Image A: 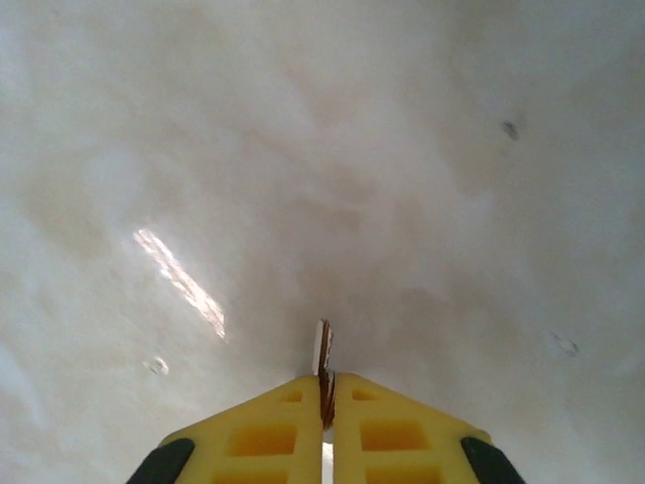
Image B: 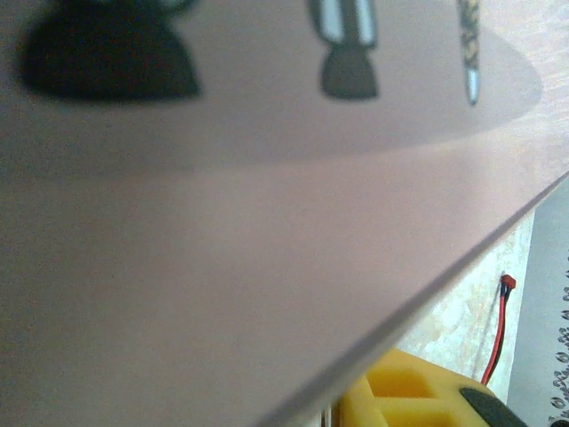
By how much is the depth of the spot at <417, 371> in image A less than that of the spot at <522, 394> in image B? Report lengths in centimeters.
38.8
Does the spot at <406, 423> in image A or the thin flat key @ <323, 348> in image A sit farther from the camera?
thin flat key @ <323, 348> in image A
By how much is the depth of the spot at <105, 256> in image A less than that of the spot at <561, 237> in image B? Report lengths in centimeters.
42.9
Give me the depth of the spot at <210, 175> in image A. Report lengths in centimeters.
9.4
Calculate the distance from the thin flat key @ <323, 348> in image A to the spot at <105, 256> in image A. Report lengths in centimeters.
5.9
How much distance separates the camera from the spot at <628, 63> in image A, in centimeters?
8.8
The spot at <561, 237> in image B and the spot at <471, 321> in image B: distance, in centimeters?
33.6
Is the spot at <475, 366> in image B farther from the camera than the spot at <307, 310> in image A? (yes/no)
Yes.
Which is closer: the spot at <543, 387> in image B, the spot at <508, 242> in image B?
spot at <508, 242> in image B
